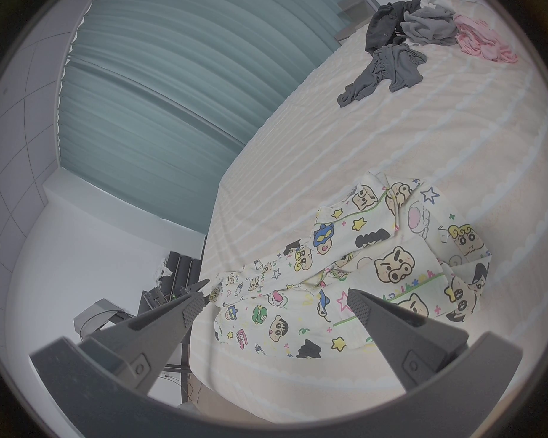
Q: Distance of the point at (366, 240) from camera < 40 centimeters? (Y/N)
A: Y
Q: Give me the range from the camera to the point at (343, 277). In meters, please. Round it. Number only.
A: 0.19
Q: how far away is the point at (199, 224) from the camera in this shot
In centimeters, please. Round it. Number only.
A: 224
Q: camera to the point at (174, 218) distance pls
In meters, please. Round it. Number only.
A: 2.05
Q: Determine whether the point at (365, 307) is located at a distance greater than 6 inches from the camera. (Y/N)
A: N
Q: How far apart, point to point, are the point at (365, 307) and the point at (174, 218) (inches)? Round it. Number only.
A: 99
